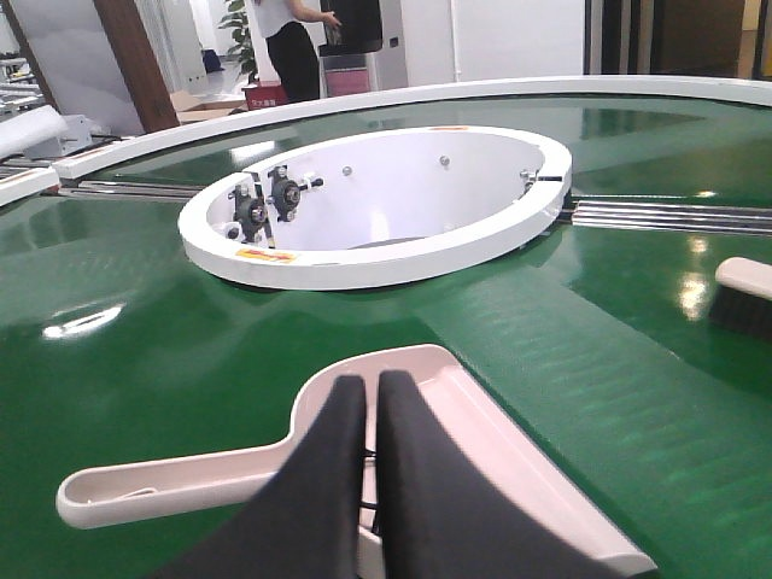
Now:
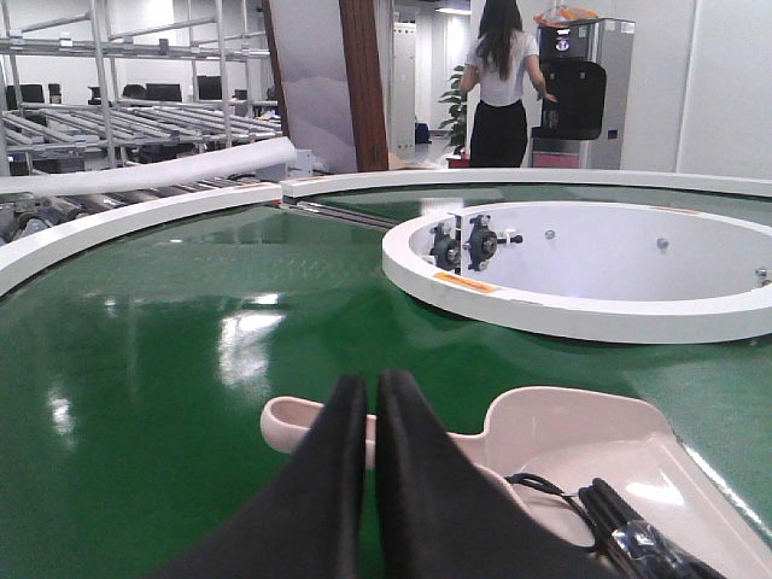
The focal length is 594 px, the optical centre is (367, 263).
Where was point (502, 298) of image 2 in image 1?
[304, 265]
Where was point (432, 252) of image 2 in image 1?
[236, 217]
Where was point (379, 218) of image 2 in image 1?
[175, 186]
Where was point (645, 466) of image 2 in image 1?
[440, 400]
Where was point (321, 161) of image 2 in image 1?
[99, 123]
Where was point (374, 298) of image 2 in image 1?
[180, 288]
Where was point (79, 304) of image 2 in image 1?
out of view
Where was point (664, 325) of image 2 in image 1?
[445, 256]
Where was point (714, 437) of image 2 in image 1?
[492, 355]
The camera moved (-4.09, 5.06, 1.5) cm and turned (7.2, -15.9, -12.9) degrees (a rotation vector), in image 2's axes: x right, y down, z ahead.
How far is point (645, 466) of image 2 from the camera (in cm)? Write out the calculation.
In image 1: (440, 400)
Lens distortion: small
Corrected for the turn = (440, 400) rotated by (-7.2, 15.9, 12.9) degrees = (577, 529)
Shift in x = 577 - 645 = -68 px
Pixels from centre = 577 - 367 = 210 px
Depth = (focal length · move right - pixels from centre · move ahead) / shift = (594 · (-4.09) - 210 · 1.5) / (-68) = (-2429.46 - 315) / (-68) = -2744.46 / (-68) = 40.4 cm
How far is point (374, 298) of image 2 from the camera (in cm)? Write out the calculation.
In image 1: (180, 288)
Lens distortion: small
Corrected for the turn = (180, 288) rotated by (-7.2, 15.9, 12.9) degrees = (340, 338)
Shift in y = 338 - 298 = 40 px
Pixels from centre = 338 - 263 = 75 px
Depth = (focal length · move down - pixels from centre · move ahead) / shift = (594 · 5.06 - 75 · 1.5) / 40 = (3005.64 - 112.5) / 40 = 2893.14 / 40 = 72.3 cm
